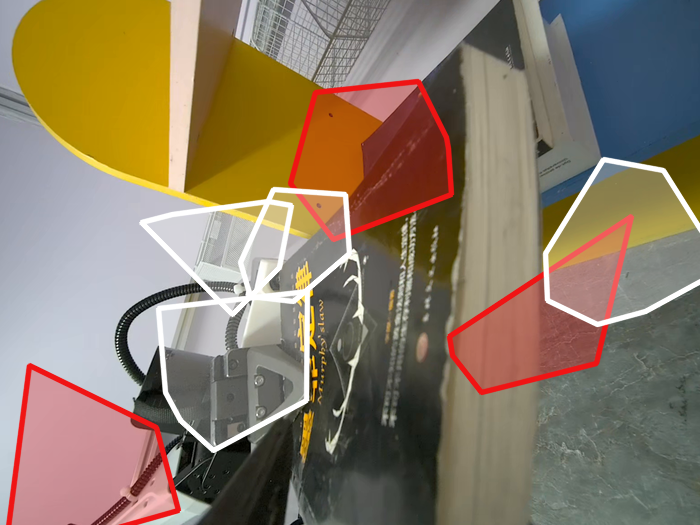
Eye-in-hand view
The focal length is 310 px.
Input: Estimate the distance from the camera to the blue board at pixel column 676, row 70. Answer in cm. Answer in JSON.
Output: {"answer_cm": 18.8}
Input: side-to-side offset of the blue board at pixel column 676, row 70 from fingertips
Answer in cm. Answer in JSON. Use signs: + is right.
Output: {"right_cm": 19.7}
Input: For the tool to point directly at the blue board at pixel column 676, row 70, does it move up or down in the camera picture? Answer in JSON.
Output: {"answer": "up"}
